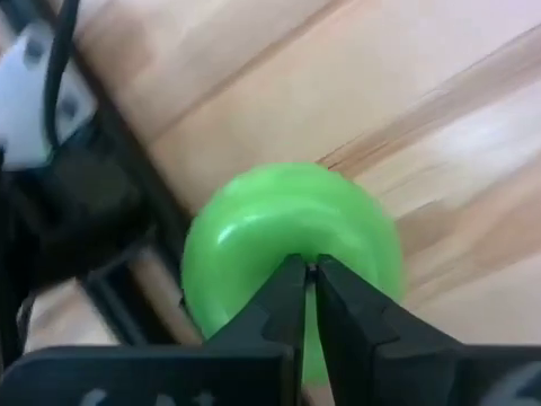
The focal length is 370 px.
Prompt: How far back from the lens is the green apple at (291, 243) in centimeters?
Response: 10.9 cm

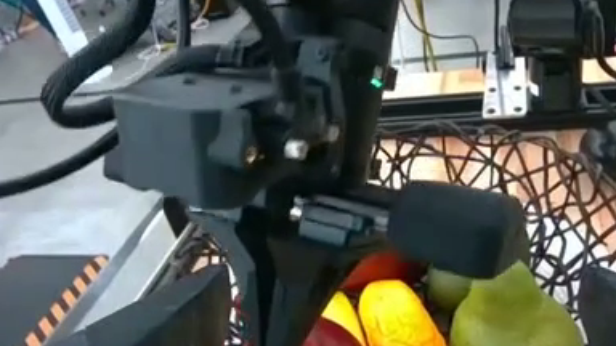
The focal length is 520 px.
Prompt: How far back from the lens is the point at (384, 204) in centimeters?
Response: 19.3 cm

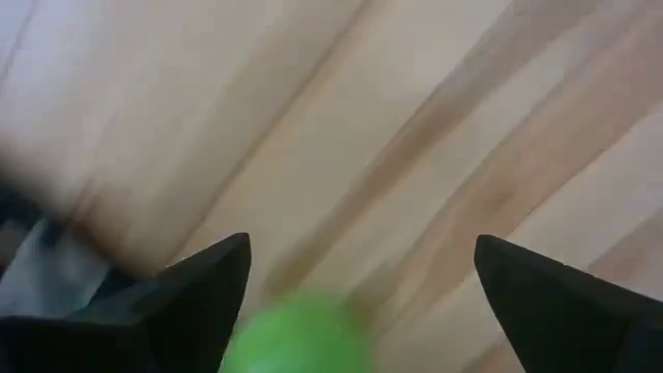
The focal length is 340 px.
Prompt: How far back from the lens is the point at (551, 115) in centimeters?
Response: 16.8 cm

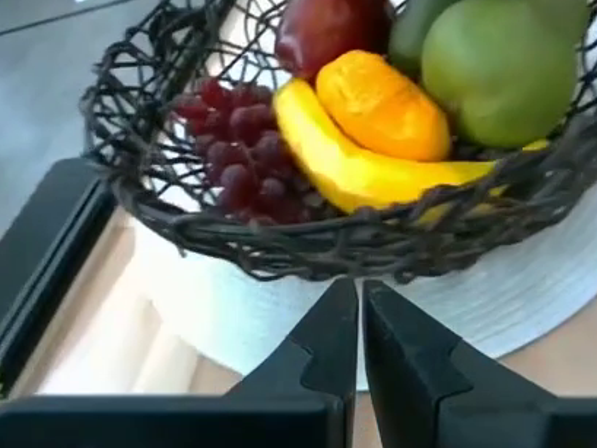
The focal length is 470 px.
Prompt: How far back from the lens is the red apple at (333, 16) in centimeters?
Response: 30.8 cm

